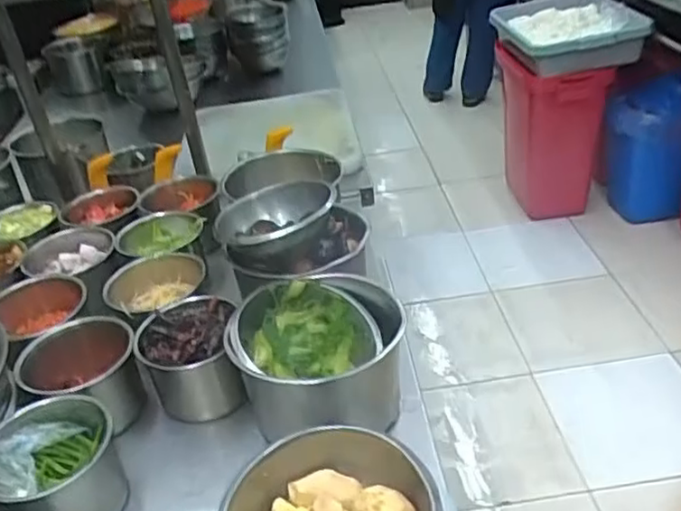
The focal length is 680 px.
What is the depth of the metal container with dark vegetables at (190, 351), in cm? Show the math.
Endpoints: (195, 296), (195, 423)
Physical size ≈ 14.2 cm
Apparent size = 423 - 296 = 127 px
Distance = focal length * physical size / apparent size = 680 * 14.2 / 127 = 76.0 cm
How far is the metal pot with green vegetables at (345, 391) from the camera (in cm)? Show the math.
Endpoints: (224, 333), (405, 333)
Physical size ≈ 18.6 cm
Apparent size = 405 - 224 = 181 px
Distance = focal length * physical size / apparent size = 680 * 18.6 / 181 = 69.9 cm
